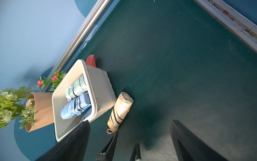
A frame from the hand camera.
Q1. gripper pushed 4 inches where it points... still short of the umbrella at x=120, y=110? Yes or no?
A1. Yes.

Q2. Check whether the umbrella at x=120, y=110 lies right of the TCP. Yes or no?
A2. No.

